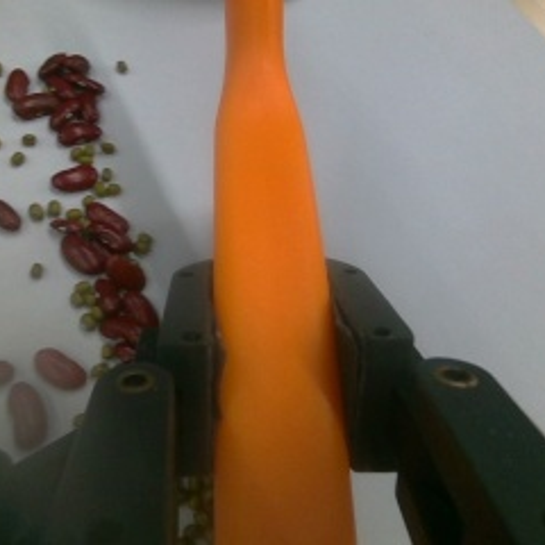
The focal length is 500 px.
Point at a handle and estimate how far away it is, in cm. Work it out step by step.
Position in the image: (266, 205)
Edges: (214, 272), (325, 272)
Span in the image = 325 - 214 = 111 px
Physical span ~ 2.0 cm
Distance from the camera = focal length * physical span / span in the image = 500 * 2.0 / 111 = 9.0 cm
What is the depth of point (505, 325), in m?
0.19
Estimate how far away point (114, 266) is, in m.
0.16
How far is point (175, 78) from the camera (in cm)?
21.4
